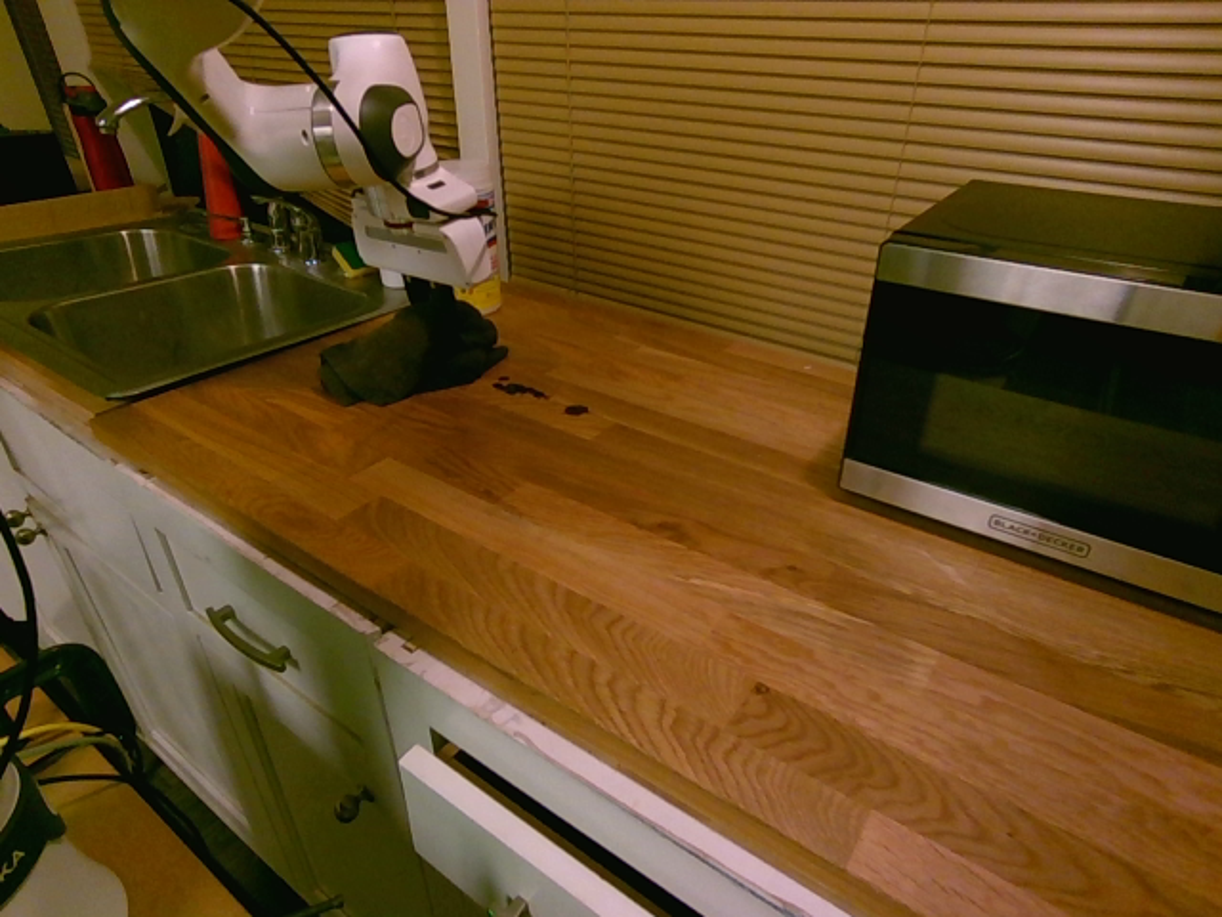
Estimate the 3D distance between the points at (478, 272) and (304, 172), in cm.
19.5
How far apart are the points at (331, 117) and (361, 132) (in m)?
0.030
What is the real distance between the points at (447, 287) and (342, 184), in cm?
18.8
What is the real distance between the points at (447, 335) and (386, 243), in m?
0.125
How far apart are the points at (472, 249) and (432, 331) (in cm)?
16.0
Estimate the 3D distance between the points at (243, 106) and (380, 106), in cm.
12.2
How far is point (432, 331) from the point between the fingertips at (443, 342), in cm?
2.0
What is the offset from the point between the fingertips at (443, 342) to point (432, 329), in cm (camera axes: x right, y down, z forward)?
-1.2, -1.5, -1.1
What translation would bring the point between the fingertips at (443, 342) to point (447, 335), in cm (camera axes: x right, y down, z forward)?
1.0, -0.6, -2.4
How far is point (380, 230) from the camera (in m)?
0.875
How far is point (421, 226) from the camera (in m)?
0.805
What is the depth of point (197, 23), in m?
0.499
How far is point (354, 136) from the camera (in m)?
0.674
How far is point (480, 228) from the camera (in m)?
0.815
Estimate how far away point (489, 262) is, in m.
0.832
